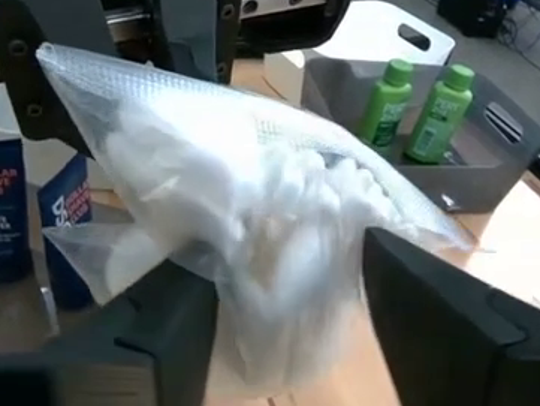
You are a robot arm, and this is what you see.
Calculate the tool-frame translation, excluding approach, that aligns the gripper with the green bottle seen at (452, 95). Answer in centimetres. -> right by 17.1 cm, down by 3.6 cm
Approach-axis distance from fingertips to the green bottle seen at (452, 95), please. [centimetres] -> 34.8 cm
